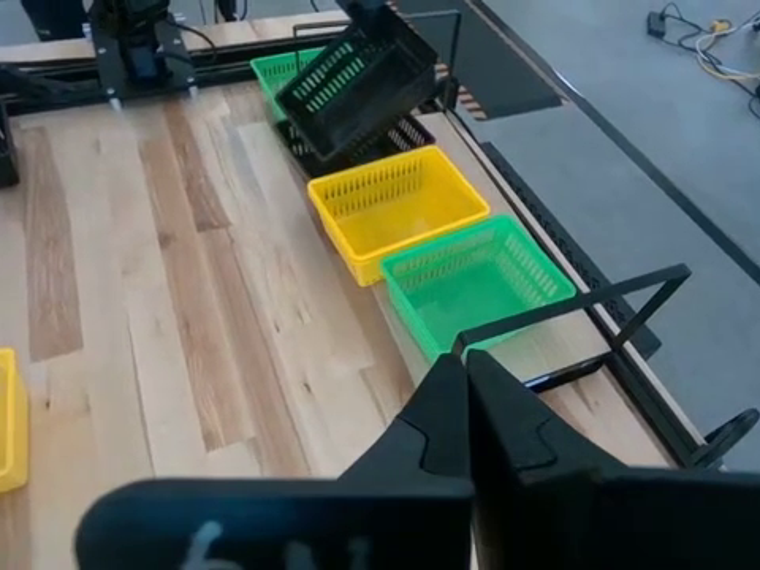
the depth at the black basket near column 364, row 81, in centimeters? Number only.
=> 59.5
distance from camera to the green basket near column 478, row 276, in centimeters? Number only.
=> 55.2
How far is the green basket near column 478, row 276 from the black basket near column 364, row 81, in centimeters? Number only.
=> 26.3
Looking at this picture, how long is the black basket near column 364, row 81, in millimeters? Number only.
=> 177
